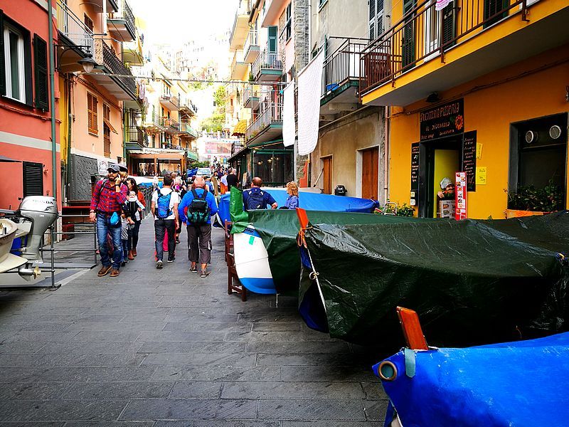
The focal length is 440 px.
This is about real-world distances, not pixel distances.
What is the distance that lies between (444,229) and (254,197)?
5.10 m

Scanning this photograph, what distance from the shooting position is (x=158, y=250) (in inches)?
356

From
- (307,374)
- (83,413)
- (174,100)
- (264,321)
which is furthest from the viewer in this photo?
(174,100)

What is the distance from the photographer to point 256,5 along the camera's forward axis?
101ft

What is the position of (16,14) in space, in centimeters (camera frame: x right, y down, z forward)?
(-628, -466, 1041)

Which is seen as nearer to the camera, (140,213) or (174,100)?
(140,213)

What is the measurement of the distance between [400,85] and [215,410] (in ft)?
25.7

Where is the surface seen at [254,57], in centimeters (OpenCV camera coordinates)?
(-220, -1164, 3309)

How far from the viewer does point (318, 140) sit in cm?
1894

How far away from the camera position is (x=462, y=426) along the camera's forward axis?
1.70 m

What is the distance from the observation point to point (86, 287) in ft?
24.1

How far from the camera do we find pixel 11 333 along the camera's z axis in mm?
5082

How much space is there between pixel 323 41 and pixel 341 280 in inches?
615

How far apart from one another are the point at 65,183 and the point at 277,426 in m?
14.7

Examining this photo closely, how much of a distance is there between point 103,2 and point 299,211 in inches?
728

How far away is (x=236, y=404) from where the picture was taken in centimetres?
342

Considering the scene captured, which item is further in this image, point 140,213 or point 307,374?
point 140,213

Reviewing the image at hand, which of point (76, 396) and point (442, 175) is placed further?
point (442, 175)

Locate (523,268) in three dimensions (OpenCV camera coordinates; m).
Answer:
(1.93, 0.44, 3.58)

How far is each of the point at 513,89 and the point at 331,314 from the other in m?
6.11

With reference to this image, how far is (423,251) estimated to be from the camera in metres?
3.90

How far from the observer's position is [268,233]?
216 inches

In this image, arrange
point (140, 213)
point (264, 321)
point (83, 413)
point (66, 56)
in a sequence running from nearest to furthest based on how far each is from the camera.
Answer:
point (83, 413) < point (264, 321) < point (140, 213) < point (66, 56)
